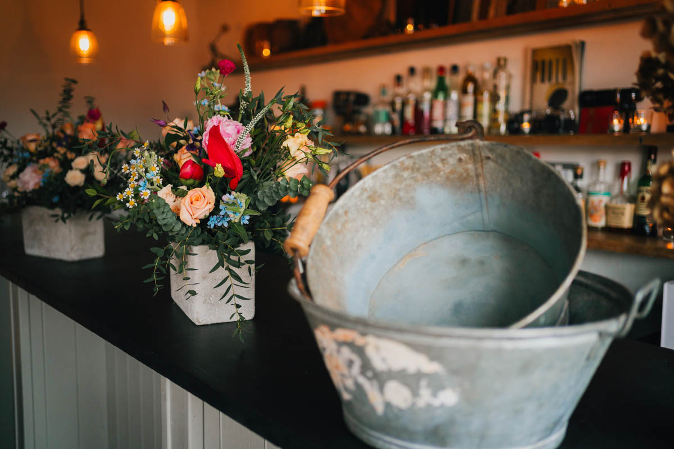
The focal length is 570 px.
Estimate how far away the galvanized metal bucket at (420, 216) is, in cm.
71.9
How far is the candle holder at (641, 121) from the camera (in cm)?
205.1
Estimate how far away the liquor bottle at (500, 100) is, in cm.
245.9
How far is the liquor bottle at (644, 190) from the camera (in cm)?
208.8
